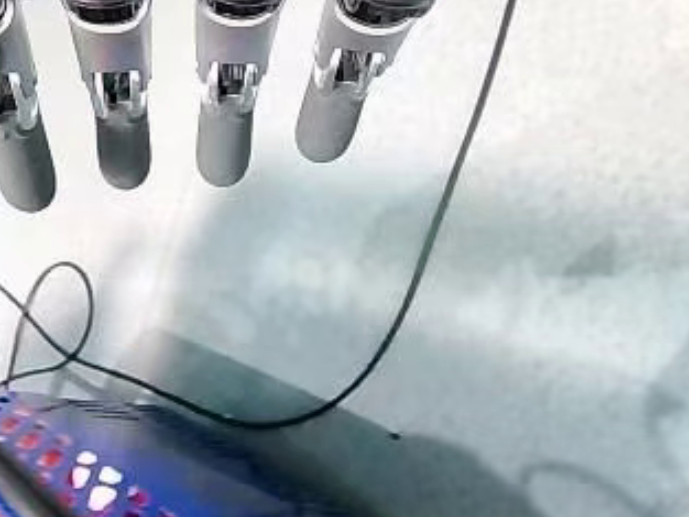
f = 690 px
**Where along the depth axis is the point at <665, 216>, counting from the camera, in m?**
Somewhere near 0.541 m.

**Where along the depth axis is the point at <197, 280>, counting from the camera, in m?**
Somewhere near 0.742 m.

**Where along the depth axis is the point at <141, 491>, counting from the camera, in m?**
Somewhere near 0.338 m.

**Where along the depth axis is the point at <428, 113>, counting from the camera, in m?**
Somewhere near 0.639 m.

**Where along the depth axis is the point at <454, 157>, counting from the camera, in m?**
Somewhere near 0.620 m.

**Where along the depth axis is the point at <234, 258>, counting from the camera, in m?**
Somewhere near 0.719 m.

